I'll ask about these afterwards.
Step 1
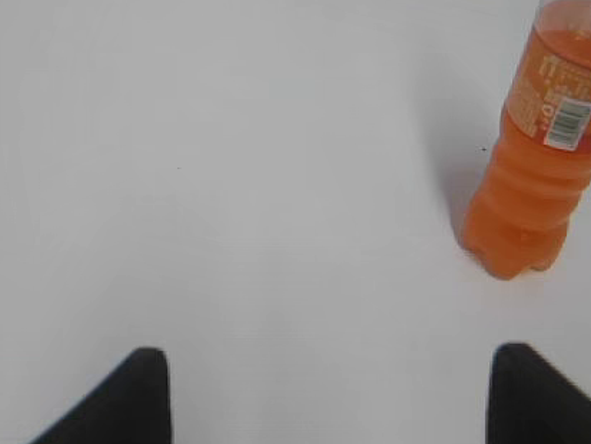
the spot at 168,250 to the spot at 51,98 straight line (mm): 155
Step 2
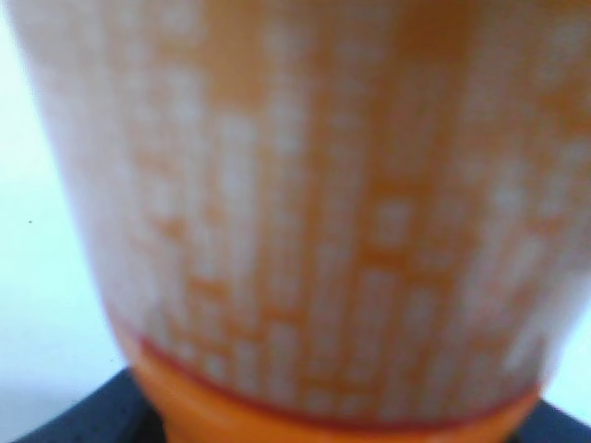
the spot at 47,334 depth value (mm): 199
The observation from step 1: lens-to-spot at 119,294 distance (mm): 367
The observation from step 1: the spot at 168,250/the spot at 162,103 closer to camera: spot at 168,250
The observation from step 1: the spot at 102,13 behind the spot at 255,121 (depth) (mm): 74
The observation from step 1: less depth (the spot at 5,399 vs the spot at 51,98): spot at 5,399
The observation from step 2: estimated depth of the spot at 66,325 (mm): 200
